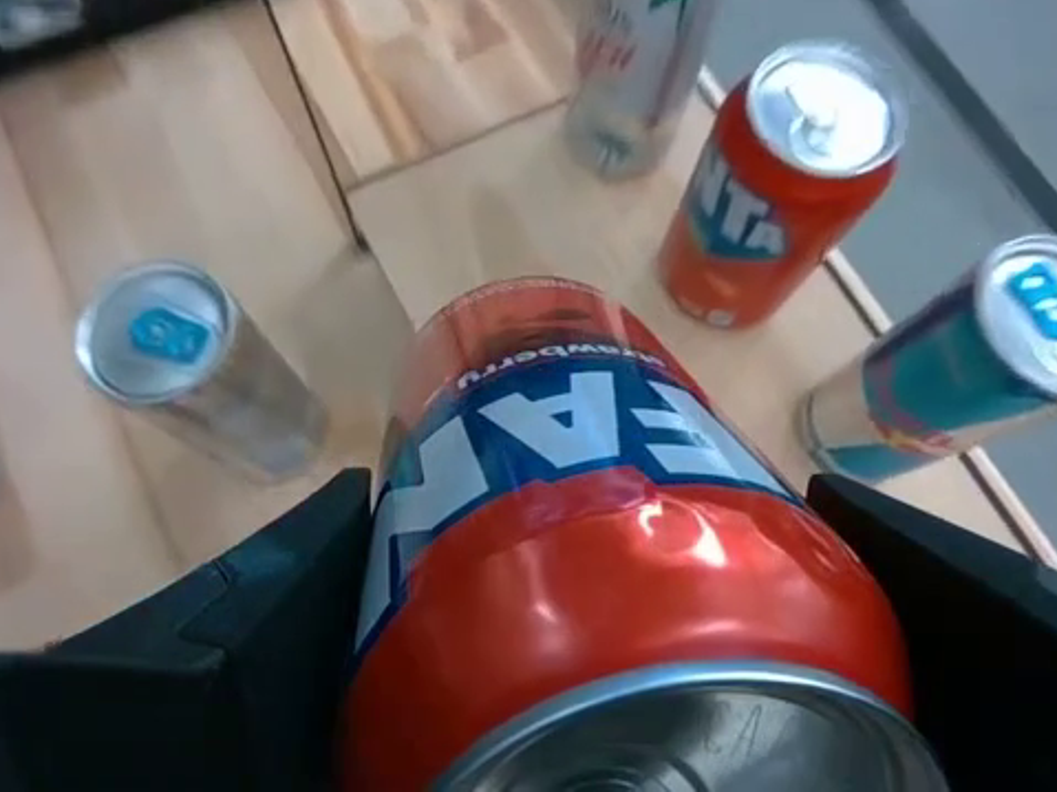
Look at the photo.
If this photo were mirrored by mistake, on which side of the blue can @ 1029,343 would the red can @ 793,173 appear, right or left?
right

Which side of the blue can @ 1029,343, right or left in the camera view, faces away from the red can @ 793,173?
right

